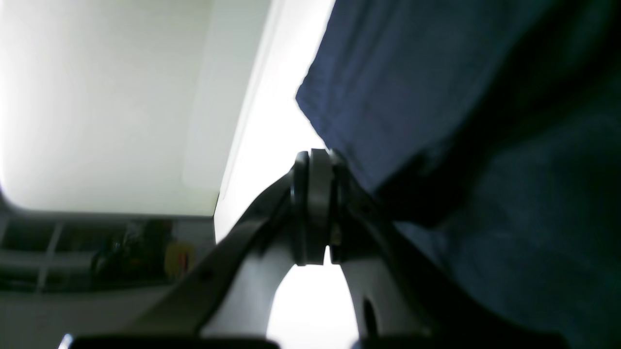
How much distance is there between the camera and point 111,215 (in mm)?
642

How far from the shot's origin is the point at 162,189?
63.3 centimetres

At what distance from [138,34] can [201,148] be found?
0.782ft

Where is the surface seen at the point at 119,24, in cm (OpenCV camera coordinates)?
(-31.7, -24.6, 42.0)

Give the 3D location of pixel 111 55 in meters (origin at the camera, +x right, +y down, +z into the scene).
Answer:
(-0.347, -0.208, 0.442)

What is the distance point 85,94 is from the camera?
467mm

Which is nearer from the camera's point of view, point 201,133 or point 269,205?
point 269,205

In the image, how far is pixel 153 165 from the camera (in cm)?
58.9

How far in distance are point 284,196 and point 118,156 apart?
61.8cm

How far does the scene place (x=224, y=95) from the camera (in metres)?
0.533

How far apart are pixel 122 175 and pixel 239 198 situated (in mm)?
278

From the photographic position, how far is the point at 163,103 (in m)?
0.514

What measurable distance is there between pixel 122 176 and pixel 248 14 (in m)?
0.440

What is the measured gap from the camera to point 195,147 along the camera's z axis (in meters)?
0.589

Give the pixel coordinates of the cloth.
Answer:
(412,72)

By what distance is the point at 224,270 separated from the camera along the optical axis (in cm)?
6.1

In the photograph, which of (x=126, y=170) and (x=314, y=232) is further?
(x=126, y=170)
